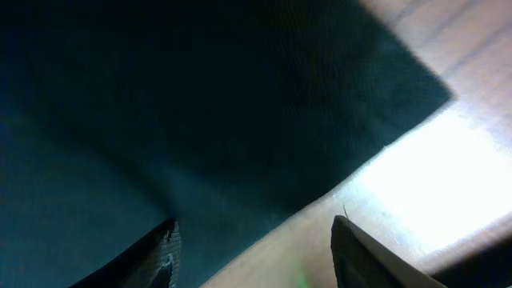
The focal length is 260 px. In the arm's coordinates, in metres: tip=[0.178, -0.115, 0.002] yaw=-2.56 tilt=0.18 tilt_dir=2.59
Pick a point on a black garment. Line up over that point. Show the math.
Black garment: at (203, 108)
Where the gripper would land: (249, 193)
Offset right in the image ≈ -0.016 m
Offset up in the image ≈ 0.042 m
Image right, in the arm's axes = (cos(yaw), sin(yaw)) = (cos(-2.56), sin(-2.56)) = (-0.836, -0.549)
Image up, in the arm's axes = (-sin(yaw), cos(yaw)) = (0.549, -0.836)
Move = offset right · image right + offset up · image up = -0.016 · (-0.836, -0.549) + 0.042 · (0.549, -0.836) = (0.036, -0.026) m
Goal = tip + move = (0.178, -0.115) + (0.036, -0.026) = (0.214, -0.141) m
Distance to move = √(0.036² + (-0.026)²) = 0.044 m
Lined up already (within 0.02 m)? 0.044 ≥ 0.02, so no
